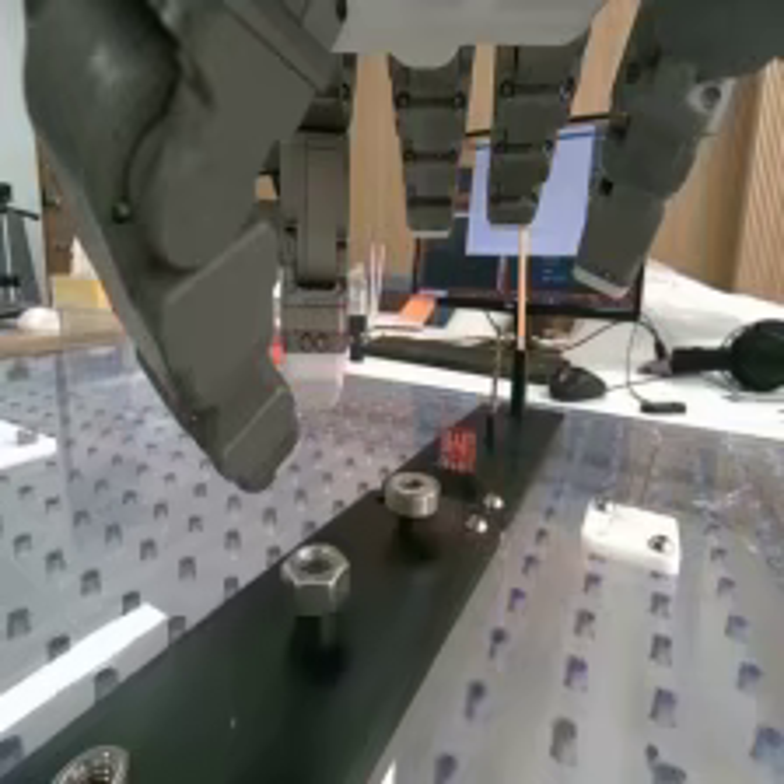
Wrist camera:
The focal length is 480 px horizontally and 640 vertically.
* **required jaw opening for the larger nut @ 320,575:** 0.7 inches
